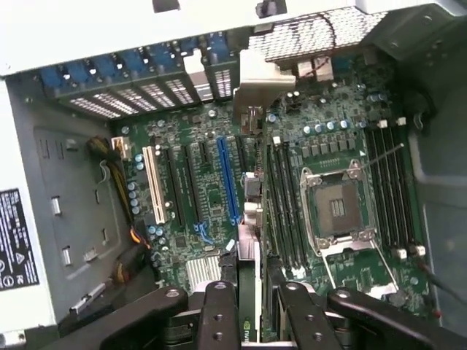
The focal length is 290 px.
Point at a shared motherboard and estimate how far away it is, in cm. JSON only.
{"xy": [343, 225], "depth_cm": 32.2}
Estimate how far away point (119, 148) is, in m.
0.30
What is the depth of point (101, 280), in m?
0.25
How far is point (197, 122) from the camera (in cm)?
32.3
